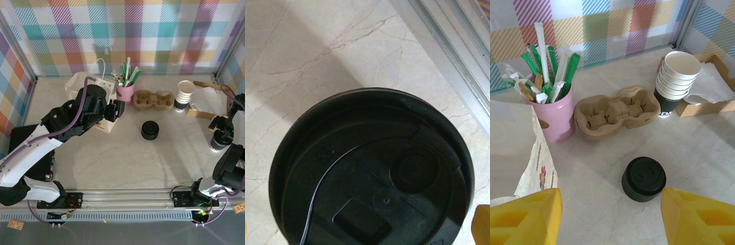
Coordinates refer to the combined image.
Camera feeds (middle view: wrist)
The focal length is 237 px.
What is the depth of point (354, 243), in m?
0.10
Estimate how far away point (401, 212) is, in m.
0.09
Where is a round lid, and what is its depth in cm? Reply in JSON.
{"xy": [371, 184], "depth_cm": 8.9}
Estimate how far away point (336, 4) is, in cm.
18.4
